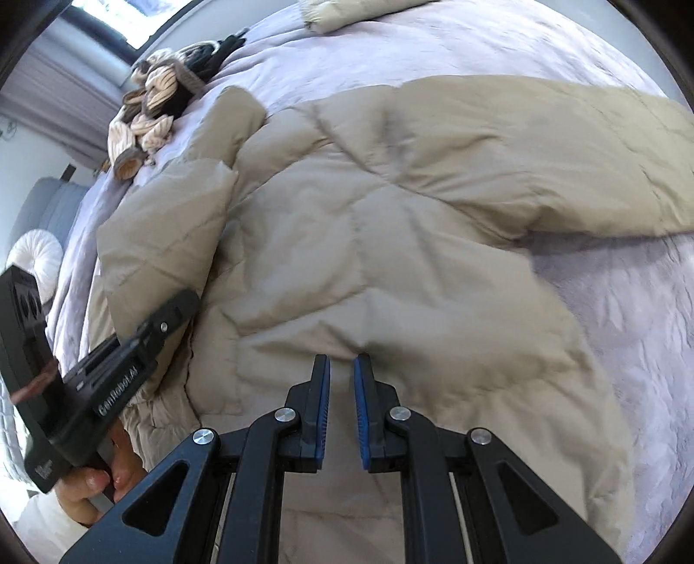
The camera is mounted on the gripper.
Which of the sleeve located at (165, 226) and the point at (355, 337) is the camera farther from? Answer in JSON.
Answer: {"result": "sleeve located at (165, 226)"}
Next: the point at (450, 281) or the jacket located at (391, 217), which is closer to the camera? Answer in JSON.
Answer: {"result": "point at (450, 281)"}
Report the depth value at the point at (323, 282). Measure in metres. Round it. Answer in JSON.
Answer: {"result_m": 0.14}
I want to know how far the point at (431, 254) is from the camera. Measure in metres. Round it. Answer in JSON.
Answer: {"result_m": 0.11}
